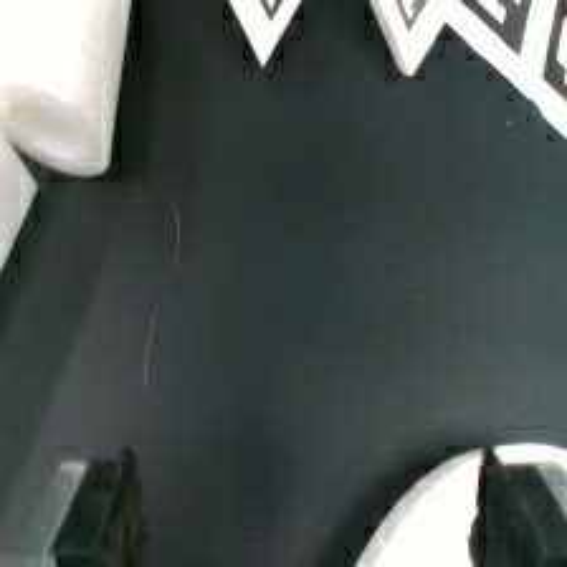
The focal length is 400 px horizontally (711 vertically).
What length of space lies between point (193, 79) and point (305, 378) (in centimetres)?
9.1

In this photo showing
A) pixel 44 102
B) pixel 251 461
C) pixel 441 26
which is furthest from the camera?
pixel 441 26

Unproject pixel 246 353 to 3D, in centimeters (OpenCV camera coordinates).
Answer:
(-1.7, 1.8, 16.8)

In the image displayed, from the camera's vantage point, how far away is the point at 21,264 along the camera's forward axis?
16.0 centimetres

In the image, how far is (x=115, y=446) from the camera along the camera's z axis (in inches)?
6.10

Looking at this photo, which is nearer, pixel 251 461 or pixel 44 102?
pixel 44 102

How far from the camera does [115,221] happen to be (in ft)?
0.550

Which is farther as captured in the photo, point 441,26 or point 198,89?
point 441,26

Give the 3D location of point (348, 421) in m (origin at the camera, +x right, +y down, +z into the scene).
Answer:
(0.026, 0.034, 0.169)

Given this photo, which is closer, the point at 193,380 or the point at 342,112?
the point at 193,380

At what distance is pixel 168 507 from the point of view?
0.507 feet

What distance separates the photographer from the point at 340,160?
0.612 ft

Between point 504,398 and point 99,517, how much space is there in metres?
0.172

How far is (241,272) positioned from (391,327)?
6.8cm

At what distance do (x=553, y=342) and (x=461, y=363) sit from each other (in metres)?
0.047

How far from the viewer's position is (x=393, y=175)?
18.9 centimetres

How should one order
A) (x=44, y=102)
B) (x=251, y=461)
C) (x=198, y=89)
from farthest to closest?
(x=198, y=89) > (x=251, y=461) > (x=44, y=102)

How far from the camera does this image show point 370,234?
0.183m

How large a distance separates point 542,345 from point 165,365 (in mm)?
171

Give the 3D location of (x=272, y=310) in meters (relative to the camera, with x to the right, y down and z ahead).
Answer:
(-0.007, 0.008, 0.172)

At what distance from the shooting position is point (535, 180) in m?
0.200

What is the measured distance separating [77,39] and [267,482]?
115 mm

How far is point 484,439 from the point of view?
0.580 ft
